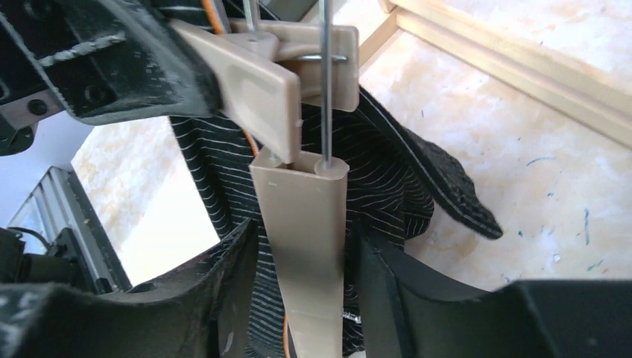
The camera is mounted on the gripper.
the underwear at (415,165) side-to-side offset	47 millimetres right
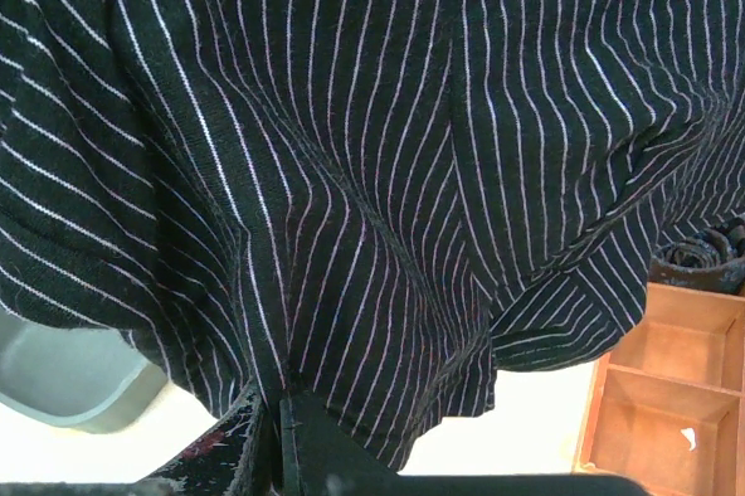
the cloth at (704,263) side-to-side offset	334 millimetres right
